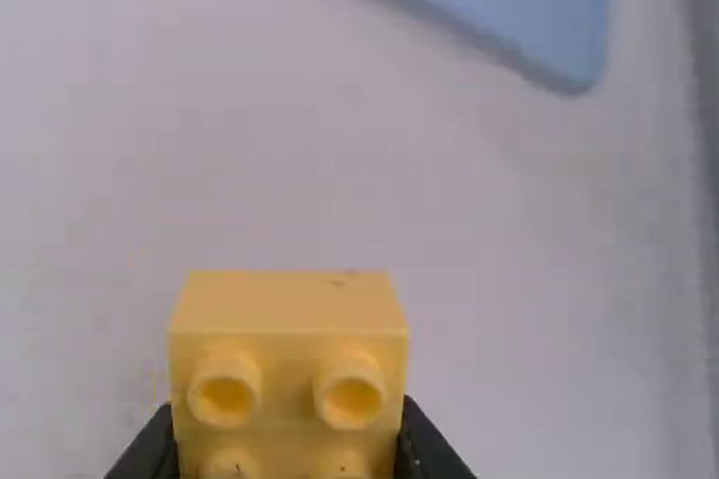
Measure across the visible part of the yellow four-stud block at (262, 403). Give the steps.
Physical size ~ 3.3 cm
Edges: (172, 403), (402, 403)
Size in pixels = 402 - 172 = 230 px
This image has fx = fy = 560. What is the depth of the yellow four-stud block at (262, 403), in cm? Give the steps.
Depth = focal length * physical size / size in pixels = 560 * 3.3 / 230 = 8.0 cm
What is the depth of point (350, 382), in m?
0.08
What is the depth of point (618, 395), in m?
0.32
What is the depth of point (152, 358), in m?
0.26
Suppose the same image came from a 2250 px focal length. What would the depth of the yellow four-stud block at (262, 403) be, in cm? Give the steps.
Depth = focal length * physical size / size in pixels = 2250 * 3.3 / 230 = 32.3 cm
